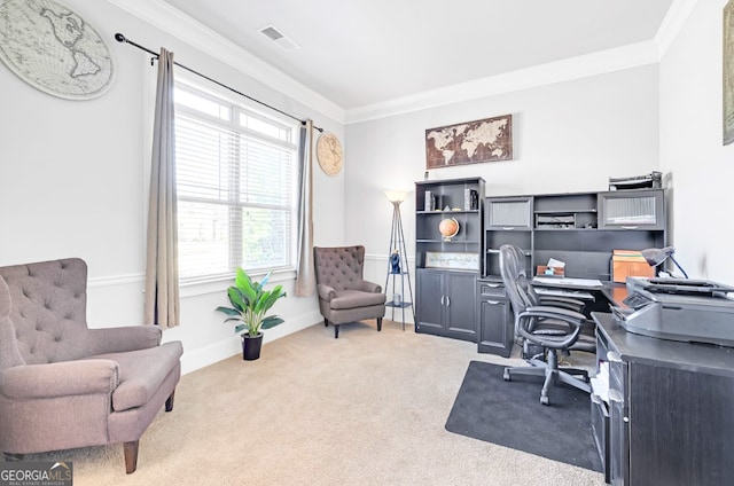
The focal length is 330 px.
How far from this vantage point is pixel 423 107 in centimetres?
437

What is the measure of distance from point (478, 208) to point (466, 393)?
206cm

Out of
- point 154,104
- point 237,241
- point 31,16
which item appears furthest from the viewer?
point 237,241

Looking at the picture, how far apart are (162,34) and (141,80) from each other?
467 millimetres

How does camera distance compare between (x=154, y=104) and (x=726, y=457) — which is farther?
(x=154, y=104)

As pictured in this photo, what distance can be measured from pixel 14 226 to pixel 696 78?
453 cm

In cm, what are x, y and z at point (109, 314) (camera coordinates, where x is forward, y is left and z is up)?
(244, 189, -53)

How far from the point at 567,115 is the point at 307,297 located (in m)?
3.63

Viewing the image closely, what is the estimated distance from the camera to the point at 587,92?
345cm

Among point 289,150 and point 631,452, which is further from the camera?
point 289,150

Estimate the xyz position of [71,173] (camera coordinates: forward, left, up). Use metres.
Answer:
(2.25, 2.00, 0.47)

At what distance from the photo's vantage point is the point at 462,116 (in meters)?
4.12

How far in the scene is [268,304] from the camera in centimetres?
318

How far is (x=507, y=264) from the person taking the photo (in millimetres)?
2549

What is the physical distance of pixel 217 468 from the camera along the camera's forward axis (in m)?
1.70

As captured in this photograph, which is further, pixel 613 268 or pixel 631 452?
pixel 613 268

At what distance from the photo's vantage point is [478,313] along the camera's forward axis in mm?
3488

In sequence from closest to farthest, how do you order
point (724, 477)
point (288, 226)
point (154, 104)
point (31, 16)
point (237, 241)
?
1. point (724, 477)
2. point (31, 16)
3. point (154, 104)
4. point (237, 241)
5. point (288, 226)

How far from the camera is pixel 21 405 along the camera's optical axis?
4.91 ft

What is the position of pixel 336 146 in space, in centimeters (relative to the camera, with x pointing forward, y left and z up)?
(480, 44, 140)

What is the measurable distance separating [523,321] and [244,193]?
2897 millimetres

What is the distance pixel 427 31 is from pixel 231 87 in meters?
1.95

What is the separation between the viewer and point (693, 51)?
2.37m
